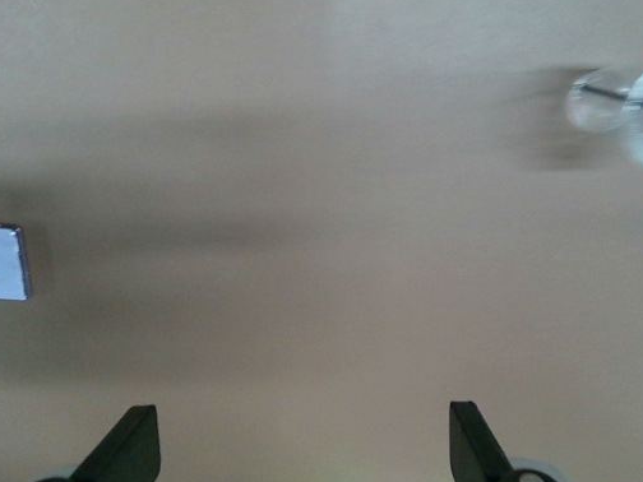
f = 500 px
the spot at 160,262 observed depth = 55.2 centimeters
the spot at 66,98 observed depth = 49.4 centimeters
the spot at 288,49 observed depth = 47.0 centimeters
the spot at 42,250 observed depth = 55.3 centimeters
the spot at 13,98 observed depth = 49.7 centimeters
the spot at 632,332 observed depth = 56.0 centimeters
